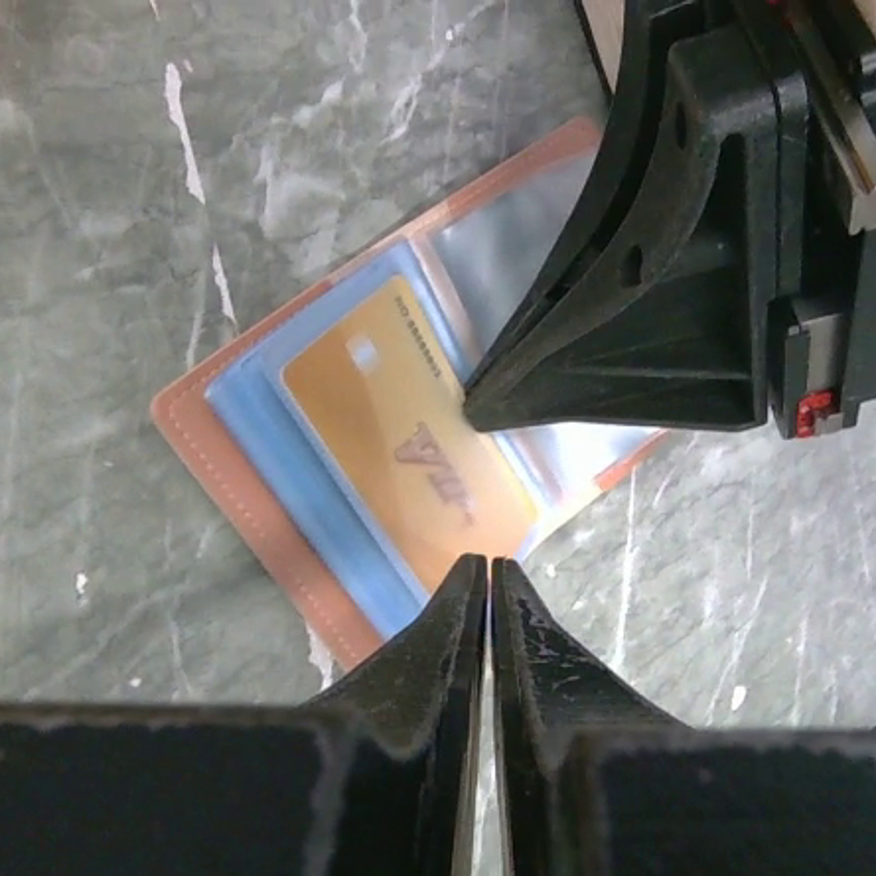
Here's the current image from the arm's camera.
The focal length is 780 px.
Input: From the jaws, how far left or right is the orange-gold card near (375, 389)? Use a full sentence.
Output: The arm's lateral step to align the jaws with the orange-gold card near (375, 389) is 3.3 cm left.
Input: How far in front of the tool tip does the orange-gold card near (375, 389) sit along the tool axis, ignoring sideways offset? Use a full sentence.
Output: Ignoring sideways offset, the orange-gold card near (375, 389) is ahead of the fingertips along the gripper's pointing direction by 6.3 cm.
